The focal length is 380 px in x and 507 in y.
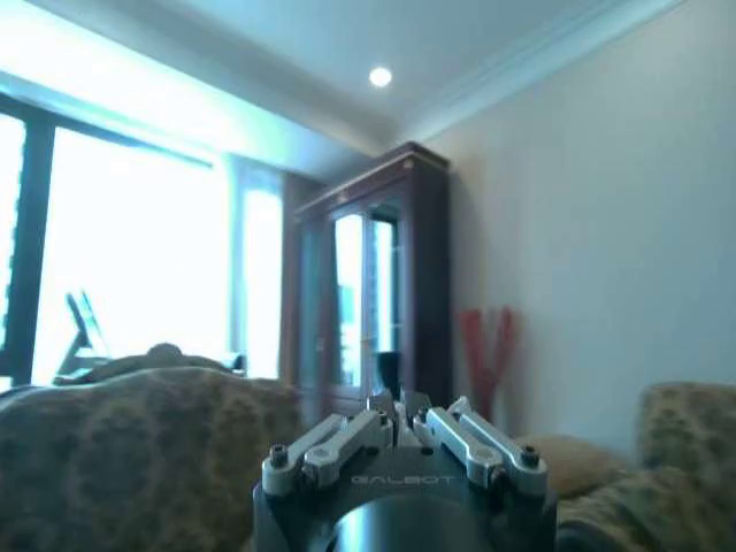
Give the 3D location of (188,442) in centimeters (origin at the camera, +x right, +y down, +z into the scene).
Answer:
(-62.2, 40.0, 125.7)

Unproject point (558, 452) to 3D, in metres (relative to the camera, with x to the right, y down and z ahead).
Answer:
(0.839, 0.569, 1.681)

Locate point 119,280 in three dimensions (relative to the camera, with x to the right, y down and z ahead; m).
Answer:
(-2.064, -0.026, 3.030)

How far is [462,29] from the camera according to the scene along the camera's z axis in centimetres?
233.7

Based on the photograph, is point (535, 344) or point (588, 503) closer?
point (588, 503)

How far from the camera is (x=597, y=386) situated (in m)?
1.94

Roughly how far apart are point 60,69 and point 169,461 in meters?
2.31

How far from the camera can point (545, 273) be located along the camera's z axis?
219.3cm

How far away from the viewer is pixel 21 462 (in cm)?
96.9

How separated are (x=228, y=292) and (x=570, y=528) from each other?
314.1cm

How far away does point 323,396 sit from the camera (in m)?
3.08

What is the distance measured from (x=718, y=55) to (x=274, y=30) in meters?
2.35

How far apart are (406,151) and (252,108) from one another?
1145 mm

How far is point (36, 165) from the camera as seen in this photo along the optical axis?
2607 millimetres

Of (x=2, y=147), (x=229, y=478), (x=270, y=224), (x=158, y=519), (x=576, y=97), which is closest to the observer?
(x=158, y=519)

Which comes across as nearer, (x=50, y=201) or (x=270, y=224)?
(x=50, y=201)

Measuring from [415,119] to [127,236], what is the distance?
8.257 ft

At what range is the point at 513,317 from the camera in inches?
91.18

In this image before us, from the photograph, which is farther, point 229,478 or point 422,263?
point 422,263

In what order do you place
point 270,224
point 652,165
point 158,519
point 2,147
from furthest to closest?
point 270,224, point 2,147, point 652,165, point 158,519

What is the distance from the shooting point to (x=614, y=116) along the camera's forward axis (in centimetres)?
197.0

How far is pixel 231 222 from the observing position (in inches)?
141.70

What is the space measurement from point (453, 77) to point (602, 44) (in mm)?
971
